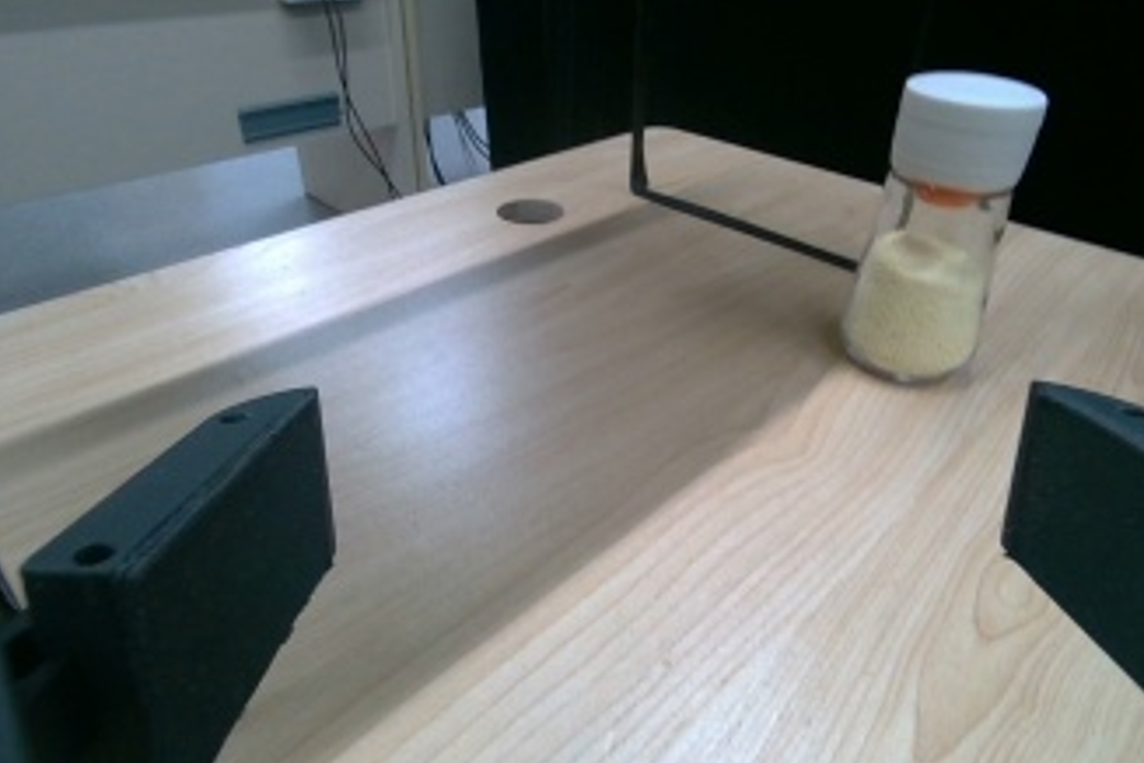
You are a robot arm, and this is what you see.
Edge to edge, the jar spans 2.0 in.
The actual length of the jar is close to 5.4 in.
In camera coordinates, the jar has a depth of 12.6 in.
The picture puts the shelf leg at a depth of 23.0 in.
